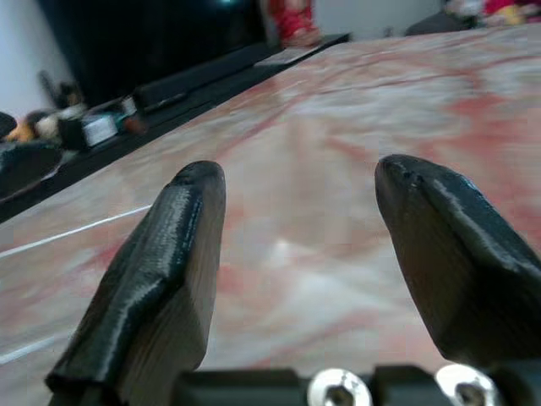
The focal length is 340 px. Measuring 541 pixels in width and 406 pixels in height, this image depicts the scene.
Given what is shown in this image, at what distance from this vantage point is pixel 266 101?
0.505 metres

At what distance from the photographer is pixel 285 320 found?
0.561 feet

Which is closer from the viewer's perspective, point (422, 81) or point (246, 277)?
point (246, 277)

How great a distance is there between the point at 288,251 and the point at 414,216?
14.4 cm

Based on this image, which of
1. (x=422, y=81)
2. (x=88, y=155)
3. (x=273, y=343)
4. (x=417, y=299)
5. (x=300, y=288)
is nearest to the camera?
(x=417, y=299)

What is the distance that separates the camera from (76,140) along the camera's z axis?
0.984m

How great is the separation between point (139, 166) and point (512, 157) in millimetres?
361

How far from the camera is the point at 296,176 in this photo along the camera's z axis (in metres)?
0.293

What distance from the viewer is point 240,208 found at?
0.881 ft

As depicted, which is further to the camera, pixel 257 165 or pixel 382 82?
pixel 382 82

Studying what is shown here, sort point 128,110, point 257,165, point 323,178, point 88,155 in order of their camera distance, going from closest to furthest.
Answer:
point 323,178 < point 257,165 < point 88,155 < point 128,110

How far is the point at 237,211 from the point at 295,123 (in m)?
0.175

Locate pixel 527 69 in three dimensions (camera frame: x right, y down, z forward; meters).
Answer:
(0.300, -0.147, 0.395)

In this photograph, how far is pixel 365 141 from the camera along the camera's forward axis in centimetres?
32.2

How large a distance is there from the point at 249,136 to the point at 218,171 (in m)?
0.316

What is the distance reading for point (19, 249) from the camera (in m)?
0.285

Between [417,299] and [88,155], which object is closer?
[417,299]

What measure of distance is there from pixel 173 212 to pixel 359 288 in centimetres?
13.8

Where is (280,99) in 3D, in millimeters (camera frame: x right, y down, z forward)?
(19, -143, 501)

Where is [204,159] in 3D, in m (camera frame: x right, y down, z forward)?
(-0.068, -0.041, 0.372)

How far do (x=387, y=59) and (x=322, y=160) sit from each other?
0.351 meters

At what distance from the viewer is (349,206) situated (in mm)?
241

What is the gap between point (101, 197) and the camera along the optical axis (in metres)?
0.347
